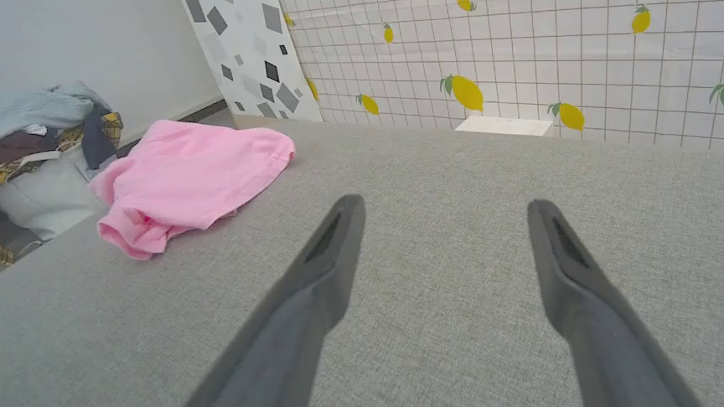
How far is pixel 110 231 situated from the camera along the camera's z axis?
38.5 centimetres

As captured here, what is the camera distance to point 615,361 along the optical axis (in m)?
0.063

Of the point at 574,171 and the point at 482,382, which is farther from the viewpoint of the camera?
the point at 574,171

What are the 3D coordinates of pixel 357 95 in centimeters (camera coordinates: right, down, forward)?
(-1.2, -32.3, 122.8)

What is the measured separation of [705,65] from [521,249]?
65.9 cm

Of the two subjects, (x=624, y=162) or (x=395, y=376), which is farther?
(x=624, y=162)

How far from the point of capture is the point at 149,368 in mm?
289

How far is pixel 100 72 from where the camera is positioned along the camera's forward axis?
1.751 m

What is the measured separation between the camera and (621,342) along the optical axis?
6.5 cm

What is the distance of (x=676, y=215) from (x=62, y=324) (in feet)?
1.516

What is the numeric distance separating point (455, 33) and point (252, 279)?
0.783m

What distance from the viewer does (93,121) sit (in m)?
1.421

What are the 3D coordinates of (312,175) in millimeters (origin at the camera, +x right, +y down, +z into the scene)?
(-49, -30, 442)

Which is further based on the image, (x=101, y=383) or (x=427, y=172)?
(x=427, y=172)

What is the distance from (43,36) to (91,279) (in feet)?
5.320

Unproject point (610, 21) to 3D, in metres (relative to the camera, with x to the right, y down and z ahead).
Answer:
(0.456, -0.336, 0.678)

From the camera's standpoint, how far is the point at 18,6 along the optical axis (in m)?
1.504

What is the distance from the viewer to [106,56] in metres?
1.748

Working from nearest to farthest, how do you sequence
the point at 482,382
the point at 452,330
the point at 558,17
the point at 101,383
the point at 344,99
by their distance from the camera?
the point at 482,382 < the point at 452,330 < the point at 101,383 < the point at 558,17 < the point at 344,99

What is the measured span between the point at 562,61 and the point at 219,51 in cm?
122.9

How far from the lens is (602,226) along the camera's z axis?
25.7cm

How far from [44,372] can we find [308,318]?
13.16 inches

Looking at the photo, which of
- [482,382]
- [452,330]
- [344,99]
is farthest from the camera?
[344,99]
